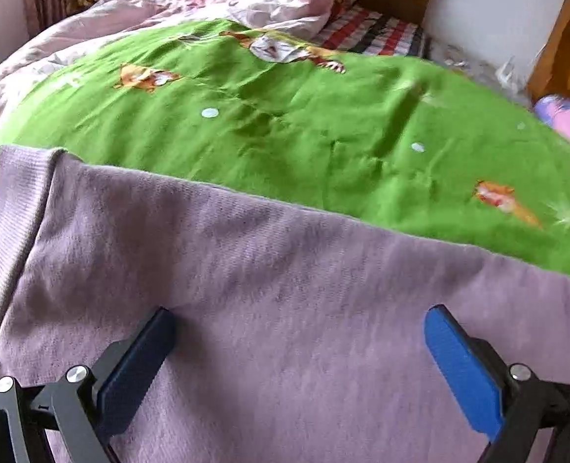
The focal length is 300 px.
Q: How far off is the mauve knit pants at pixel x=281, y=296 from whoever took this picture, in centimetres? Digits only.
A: 11.2
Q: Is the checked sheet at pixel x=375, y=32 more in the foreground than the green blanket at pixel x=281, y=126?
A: No.
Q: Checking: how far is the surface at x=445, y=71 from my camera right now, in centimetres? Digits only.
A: 31.2
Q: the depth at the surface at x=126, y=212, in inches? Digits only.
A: 4.3
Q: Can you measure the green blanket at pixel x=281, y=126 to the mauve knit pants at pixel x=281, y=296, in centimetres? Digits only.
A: 11.7
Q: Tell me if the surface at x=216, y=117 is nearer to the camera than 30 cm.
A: Yes.
